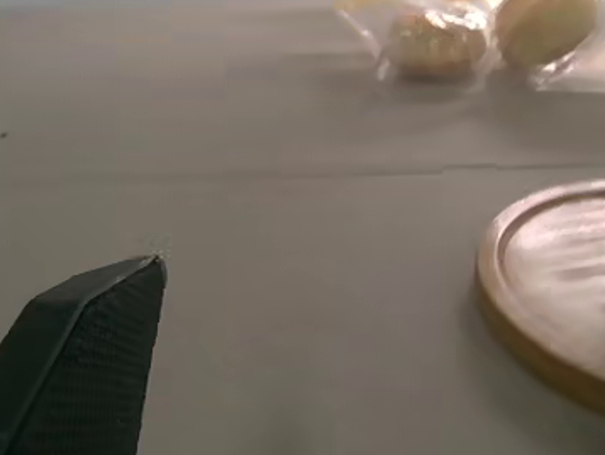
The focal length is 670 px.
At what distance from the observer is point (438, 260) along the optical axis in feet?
0.80

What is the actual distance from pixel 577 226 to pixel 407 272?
63mm

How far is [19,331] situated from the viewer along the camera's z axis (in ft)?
0.24

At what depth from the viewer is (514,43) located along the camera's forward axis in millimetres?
390

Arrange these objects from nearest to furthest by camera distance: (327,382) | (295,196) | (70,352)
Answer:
(70,352) → (327,382) → (295,196)

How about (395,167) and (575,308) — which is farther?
(395,167)

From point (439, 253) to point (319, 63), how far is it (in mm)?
266

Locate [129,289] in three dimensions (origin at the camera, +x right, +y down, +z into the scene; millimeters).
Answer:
(-23, 8, 90)

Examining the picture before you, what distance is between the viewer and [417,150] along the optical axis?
33.2 centimetres

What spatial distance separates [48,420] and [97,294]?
0.02 meters

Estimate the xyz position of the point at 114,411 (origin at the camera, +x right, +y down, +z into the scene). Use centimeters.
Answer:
(-2.3, 2.2, 8.1)

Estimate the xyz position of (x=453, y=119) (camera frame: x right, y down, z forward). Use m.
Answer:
(0.084, -0.060, 0.368)

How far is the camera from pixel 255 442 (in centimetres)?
17.3

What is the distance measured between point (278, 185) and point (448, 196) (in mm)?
76

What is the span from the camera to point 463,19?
1.338ft

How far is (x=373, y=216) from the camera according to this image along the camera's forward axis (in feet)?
0.89

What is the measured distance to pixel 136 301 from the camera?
9.3 cm

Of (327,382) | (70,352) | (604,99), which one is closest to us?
(70,352)

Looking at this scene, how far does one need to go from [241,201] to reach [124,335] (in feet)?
0.68

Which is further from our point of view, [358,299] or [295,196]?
[295,196]

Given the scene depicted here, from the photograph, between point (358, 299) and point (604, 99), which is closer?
point (358, 299)

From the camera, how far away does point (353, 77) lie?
1.457 ft
